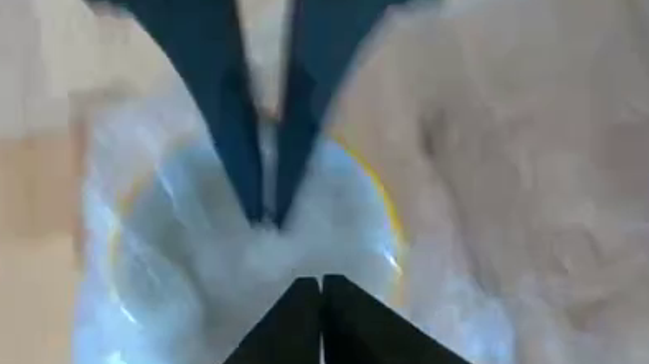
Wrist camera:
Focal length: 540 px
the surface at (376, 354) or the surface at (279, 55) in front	The surface at (376, 354).
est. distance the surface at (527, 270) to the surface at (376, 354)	0.21 m.
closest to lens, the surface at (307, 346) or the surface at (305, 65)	The surface at (307, 346).
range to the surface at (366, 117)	0.28 m.
